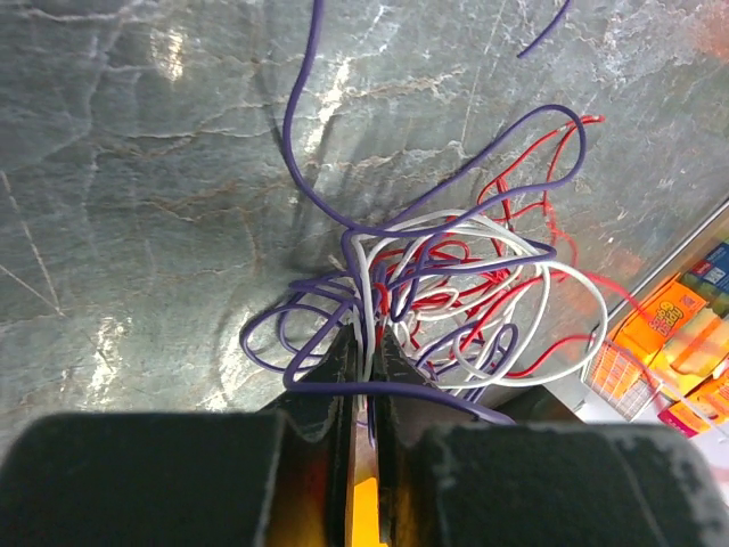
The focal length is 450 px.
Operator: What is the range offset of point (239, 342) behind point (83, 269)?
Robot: by 0.047 m
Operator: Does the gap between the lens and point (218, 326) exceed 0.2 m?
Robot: No
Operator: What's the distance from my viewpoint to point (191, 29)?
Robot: Estimated at 0.083 m.
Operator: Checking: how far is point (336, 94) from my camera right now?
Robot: About 0.110 m from the camera.
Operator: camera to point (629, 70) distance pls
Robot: 0.189 m, roughly.
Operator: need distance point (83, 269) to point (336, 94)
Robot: I'd say 0.072 m.
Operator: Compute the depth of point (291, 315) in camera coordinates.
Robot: I'd estimate 0.153 m.
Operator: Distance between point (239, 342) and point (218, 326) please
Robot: About 0.013 m apart.
